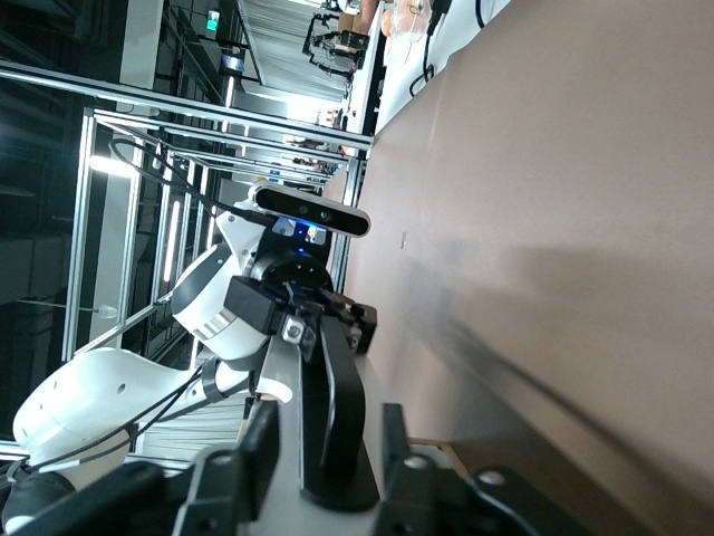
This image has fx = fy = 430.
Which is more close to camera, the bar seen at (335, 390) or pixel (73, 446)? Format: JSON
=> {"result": "bar seen at (335, 390)"}
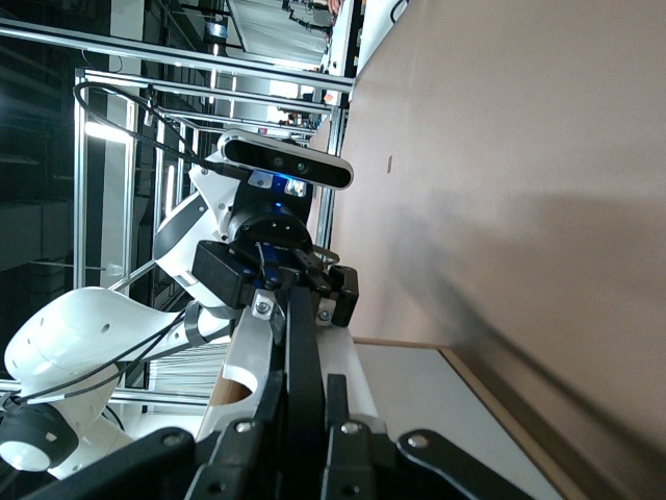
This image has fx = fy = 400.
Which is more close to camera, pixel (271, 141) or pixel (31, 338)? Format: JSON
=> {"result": "pixel (271, 141)"}
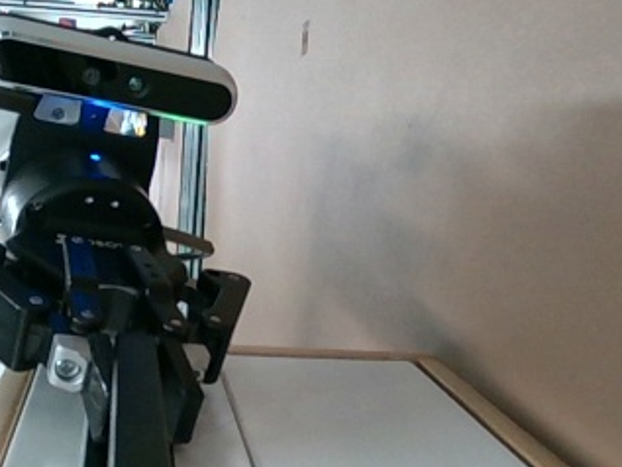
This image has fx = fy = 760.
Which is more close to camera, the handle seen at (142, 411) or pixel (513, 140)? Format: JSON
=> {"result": "handle seen at (142, 411)"}
